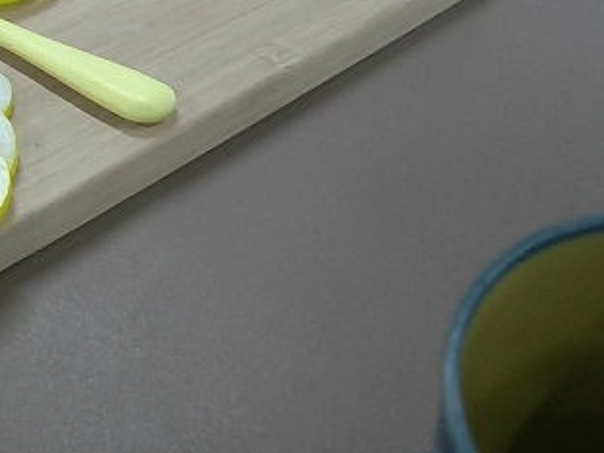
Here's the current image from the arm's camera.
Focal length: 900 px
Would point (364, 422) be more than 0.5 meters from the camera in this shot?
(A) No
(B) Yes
(A) No
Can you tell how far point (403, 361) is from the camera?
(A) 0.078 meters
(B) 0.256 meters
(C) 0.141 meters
(B) 0.256 meters
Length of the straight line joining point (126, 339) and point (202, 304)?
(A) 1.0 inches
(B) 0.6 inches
(A) 1.0 inches
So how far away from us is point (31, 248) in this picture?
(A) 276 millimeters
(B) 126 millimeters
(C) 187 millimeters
(A) 276 millimeters
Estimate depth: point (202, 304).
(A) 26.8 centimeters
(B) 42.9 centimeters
(A) 26.8 centimeters
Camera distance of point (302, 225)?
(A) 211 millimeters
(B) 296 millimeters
(B) 296 millimeters
